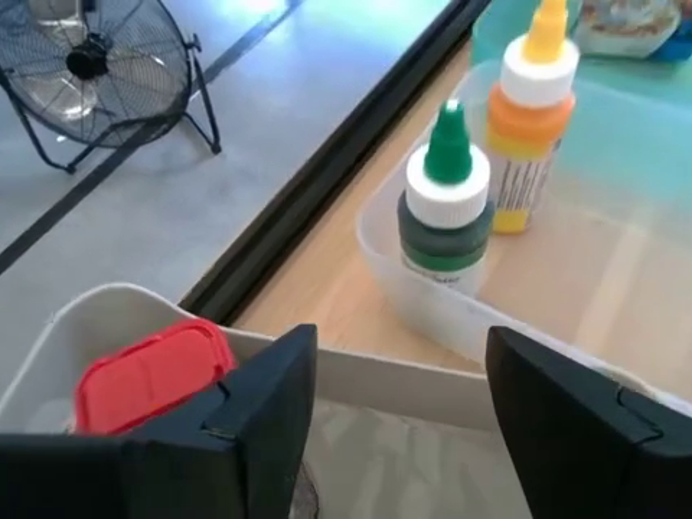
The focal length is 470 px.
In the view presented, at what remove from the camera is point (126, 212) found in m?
1.437

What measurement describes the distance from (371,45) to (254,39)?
47.4 cm

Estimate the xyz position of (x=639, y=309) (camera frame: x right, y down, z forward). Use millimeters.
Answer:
(139, 24, 215)

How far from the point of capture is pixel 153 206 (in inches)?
56.68

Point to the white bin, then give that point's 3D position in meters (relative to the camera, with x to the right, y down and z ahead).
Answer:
[81, 325], at (-0.090, 0.022, 0.160)

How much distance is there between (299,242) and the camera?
0.259m

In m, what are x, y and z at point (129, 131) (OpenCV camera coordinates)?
(-0.697, -0.410, 1.514)

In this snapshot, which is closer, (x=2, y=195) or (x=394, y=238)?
(x=394, y=238)

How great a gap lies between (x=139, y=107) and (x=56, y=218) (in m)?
0.430

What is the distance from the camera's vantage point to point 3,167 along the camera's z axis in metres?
1.623

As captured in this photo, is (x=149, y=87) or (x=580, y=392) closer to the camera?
(x=580, y=392)

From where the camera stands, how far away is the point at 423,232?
0.517 feet

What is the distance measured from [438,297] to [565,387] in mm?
95

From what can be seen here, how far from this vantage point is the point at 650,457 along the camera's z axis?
0.175 ft

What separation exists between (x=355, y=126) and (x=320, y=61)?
5.272 ft

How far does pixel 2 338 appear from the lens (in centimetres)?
125.0

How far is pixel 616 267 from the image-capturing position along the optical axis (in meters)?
0.229

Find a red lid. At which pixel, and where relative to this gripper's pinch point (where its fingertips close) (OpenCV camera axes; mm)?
(147, 378), offset (-70, 14, 27)

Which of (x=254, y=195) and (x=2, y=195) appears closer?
(x=254, y=195)
